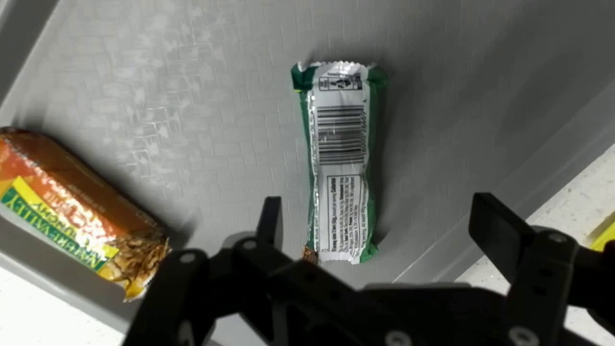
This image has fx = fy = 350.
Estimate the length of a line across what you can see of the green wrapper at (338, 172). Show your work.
Actual span ≈ 11.8 cm
Opposite edges: (338, 61), (338, 259)
Span in pixels = 259 - 61 = 198 px
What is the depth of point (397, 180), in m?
0.226
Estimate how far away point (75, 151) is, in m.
0.215
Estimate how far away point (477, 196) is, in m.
0.152
